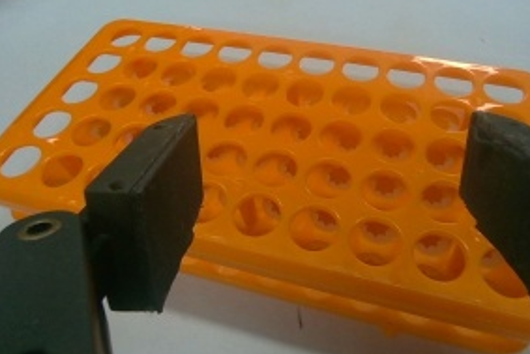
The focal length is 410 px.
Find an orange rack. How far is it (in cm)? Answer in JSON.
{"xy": [334, 227], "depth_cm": 15.5}
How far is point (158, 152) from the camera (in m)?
0.081
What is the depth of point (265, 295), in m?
0.169
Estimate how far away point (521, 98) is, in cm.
19.2
